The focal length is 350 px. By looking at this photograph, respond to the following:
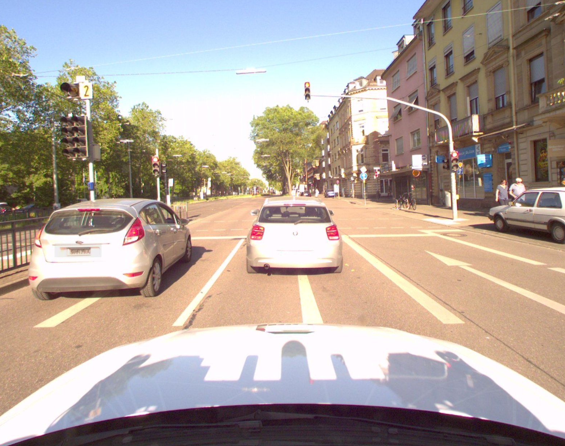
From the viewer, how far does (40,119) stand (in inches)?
1606

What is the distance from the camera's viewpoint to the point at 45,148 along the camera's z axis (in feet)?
126

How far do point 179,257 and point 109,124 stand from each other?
41696 mm

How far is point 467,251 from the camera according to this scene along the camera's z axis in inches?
337

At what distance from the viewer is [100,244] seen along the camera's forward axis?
4.64 meters

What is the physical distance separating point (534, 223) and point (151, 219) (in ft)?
33.8

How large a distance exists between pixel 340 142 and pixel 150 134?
34.2 m

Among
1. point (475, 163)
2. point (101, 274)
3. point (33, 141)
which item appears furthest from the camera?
point (33, 141)

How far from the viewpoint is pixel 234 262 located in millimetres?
7507

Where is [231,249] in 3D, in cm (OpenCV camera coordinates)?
(-133, 67, 917)

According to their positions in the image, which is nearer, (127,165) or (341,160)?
(127,165)

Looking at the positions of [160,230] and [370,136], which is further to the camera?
[370,136]

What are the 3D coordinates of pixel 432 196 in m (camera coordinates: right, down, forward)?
(11.23, -2.02, 26.16)

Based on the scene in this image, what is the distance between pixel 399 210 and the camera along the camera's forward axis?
2260 cm

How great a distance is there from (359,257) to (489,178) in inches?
588

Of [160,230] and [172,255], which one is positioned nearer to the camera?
[160,230]

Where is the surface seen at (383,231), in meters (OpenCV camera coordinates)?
(3.59, 0.27, 12.54)

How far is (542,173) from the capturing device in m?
15.9

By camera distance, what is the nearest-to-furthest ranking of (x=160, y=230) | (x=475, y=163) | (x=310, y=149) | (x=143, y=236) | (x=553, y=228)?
1. (x=143, y=236)
2. (x=160, y=230)
3. (x=553, y=228)
4. (x=475, y=163)
5. (x=310, y=149)

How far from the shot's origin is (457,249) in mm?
8869

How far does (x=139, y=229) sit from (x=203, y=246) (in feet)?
15.7

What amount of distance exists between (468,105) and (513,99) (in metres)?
4.17

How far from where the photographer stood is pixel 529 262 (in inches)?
285
